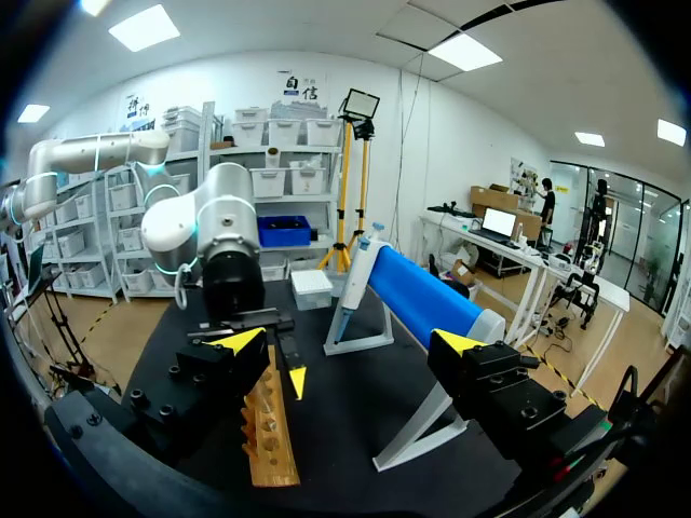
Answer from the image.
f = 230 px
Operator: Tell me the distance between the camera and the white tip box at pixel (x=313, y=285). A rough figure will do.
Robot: 0.64 metres
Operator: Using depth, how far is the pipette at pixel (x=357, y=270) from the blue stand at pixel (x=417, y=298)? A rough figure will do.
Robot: 0.12 metres
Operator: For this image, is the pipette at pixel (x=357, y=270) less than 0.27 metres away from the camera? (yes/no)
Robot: no
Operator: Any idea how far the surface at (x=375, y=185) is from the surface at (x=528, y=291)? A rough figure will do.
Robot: 1.92 metres
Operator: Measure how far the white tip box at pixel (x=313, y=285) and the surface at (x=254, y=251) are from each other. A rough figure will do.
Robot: 0.37 metres
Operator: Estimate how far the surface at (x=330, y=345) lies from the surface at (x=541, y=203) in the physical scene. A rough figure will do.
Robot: 5.58 metres
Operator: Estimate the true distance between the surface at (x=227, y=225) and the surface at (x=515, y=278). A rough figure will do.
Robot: 3.53 metres
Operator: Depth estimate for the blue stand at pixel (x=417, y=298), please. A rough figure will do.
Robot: 0.25 metres
